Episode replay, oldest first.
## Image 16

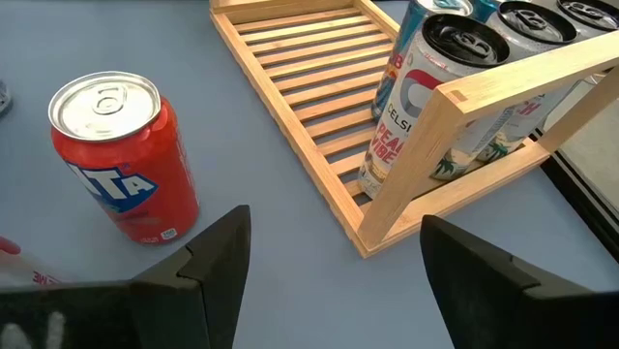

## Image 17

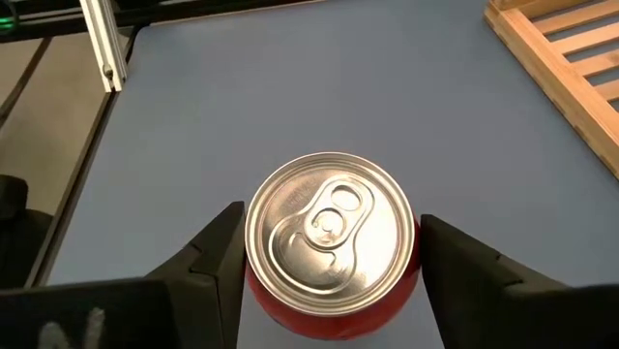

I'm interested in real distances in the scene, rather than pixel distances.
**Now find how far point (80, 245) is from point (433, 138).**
about 24.5 cm

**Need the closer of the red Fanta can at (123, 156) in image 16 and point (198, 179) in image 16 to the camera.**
the red Fanta can at (123, 156) in image 16

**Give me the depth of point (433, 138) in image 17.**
about 21.5 cm

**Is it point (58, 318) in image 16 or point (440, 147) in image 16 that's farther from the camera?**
point (440, 147) in image 16

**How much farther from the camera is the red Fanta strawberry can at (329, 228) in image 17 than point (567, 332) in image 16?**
2.9 cm

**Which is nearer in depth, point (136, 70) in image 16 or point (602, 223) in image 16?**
point (602, 223) in image 16

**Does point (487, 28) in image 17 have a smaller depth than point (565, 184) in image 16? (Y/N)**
Y

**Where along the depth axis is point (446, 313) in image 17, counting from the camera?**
about 9.1 cm

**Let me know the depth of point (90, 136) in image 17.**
about 24.0 cm

